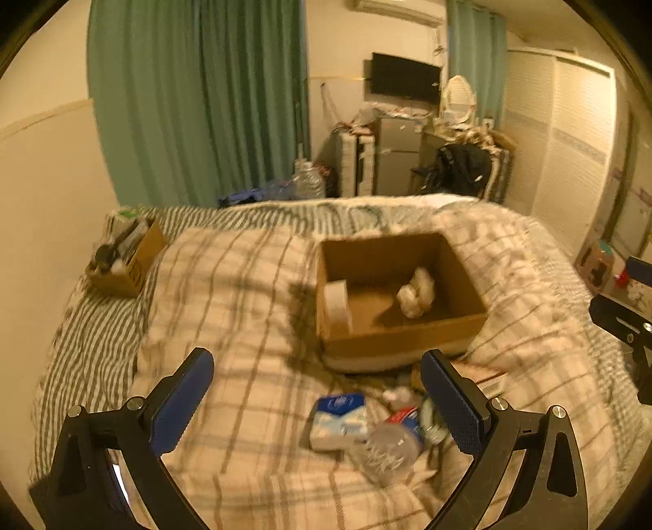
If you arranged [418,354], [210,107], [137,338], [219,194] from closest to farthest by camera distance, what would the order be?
[418,354]
[137,338]
[210,107]
[219,194]

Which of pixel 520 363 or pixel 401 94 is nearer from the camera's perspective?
pixel 520 363

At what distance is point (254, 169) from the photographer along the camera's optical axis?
2.250 meters

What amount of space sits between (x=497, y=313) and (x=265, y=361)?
361mm

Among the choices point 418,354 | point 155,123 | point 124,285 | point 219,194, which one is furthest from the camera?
point 219,194

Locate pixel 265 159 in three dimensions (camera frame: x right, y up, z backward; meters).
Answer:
(-0.496, 1.162, -2.219)

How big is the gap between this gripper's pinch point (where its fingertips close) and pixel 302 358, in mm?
190

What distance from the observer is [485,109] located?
178.7 cm

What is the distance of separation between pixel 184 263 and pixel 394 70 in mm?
2410

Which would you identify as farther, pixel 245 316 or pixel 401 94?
pixel 401 94

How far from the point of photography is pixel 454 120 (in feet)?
6.077

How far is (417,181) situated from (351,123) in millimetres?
873

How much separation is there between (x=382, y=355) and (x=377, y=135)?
2.032 m

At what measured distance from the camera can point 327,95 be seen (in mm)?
1821

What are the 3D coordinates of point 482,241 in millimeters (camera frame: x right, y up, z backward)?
(358, 81, -448)

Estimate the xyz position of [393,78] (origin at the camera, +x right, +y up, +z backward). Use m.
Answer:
(0.712, 1.825, -1.666)

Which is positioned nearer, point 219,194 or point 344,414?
point 344,414

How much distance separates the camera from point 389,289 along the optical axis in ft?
1.455

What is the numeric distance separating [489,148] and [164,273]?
5.921 feet

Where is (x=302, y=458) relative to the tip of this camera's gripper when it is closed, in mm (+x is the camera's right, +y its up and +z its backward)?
(-12, -132, -60)

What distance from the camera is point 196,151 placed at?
1589 millimetres

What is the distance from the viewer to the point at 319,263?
0.366 m

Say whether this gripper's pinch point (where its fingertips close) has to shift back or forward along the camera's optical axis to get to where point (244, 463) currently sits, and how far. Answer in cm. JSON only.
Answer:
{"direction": "forward", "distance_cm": 4.5}

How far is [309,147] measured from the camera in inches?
84.73

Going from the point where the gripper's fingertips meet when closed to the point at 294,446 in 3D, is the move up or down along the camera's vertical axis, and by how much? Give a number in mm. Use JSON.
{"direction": "down", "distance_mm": 126}

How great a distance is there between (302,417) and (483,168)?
165.5cm

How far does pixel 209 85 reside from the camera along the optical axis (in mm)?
1558
